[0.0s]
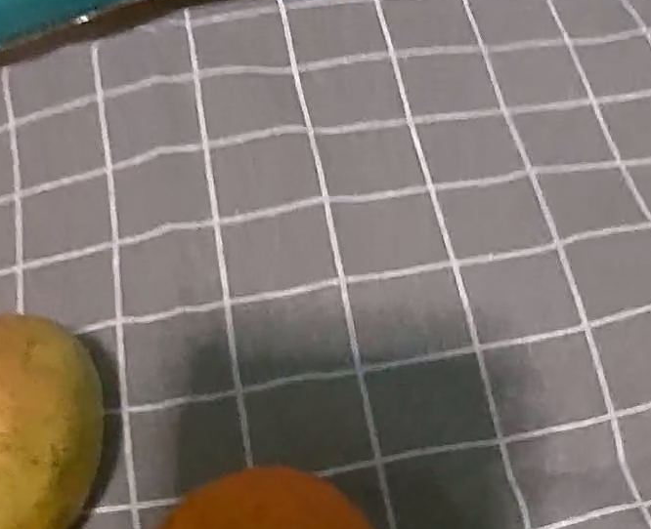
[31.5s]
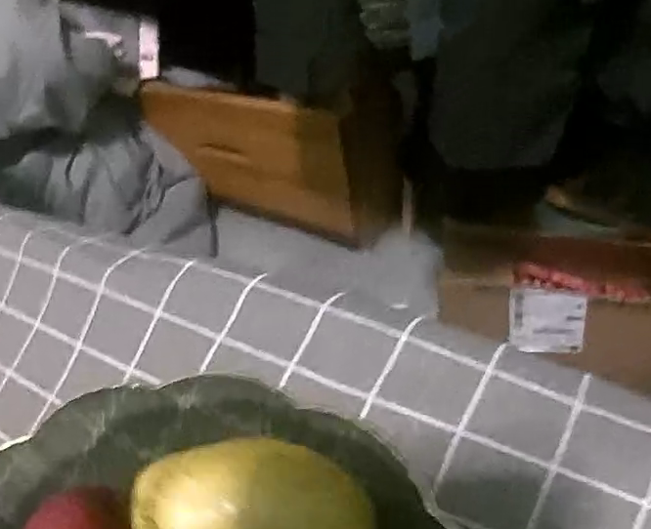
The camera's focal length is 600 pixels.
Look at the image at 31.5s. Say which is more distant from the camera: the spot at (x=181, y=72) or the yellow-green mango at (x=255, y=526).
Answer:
the spot at (x=181, y=72)
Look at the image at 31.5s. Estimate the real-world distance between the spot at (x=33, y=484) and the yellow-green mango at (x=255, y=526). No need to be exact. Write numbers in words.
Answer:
thirteen centimetres
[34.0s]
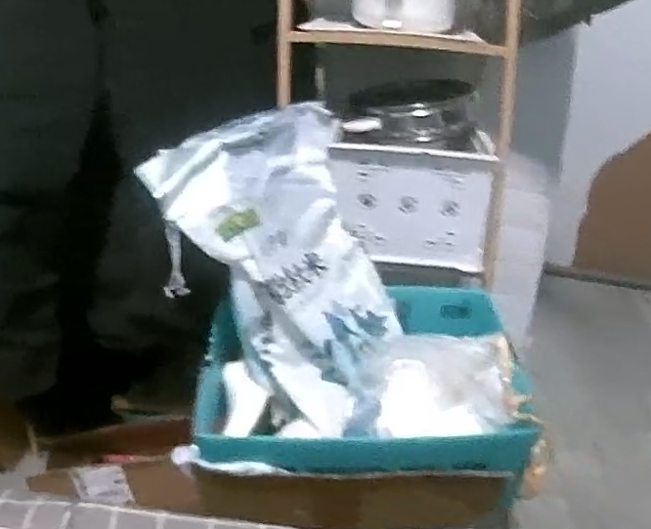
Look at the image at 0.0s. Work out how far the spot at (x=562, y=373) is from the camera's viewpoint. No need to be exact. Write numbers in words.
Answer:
nineteen centimetres
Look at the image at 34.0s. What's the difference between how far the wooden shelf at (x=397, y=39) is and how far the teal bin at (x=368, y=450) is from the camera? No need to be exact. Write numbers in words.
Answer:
eighteen centimetres
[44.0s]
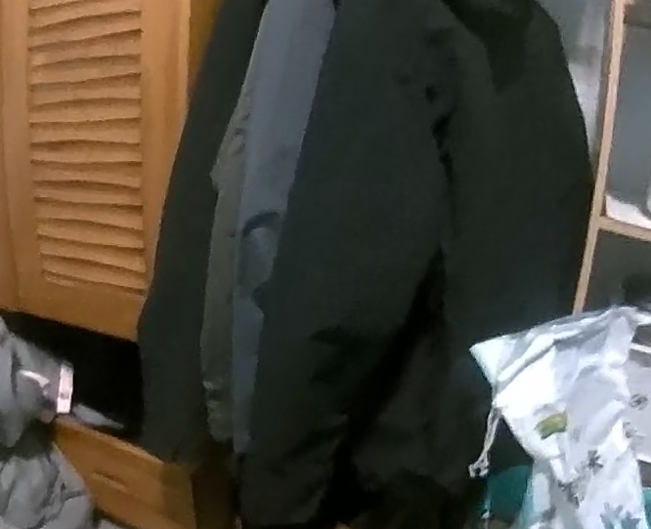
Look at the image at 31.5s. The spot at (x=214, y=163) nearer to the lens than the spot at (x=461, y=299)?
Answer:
no
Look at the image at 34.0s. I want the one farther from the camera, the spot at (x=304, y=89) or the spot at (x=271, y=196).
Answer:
the spot at (x=304, y=89)
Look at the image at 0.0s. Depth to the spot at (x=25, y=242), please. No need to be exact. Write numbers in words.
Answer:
twenty-two centimetres
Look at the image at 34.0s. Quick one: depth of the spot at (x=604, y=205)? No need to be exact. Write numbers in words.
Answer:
one hundred fifty-eight centimetres
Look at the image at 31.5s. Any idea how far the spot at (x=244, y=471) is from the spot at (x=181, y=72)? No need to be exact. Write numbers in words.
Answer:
seventy-eight centimetres
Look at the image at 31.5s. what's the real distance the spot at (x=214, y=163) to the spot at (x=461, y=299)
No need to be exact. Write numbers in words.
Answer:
forty-three centimetres
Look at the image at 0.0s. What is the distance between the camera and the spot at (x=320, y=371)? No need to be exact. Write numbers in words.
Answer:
twenty centimetres
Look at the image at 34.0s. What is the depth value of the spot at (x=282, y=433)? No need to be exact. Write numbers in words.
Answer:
sixty-three centimetres
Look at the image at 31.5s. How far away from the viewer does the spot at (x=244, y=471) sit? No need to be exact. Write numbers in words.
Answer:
seventeen centimetres
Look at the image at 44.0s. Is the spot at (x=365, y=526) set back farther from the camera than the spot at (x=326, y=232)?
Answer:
yes
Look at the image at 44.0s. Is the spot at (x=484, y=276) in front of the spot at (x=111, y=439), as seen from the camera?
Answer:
yes
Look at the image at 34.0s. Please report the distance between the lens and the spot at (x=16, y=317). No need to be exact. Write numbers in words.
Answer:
sixty-three centimetres
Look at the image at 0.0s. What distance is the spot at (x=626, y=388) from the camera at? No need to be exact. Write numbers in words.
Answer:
eighteen centimetres
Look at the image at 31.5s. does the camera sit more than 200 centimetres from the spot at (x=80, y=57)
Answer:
no
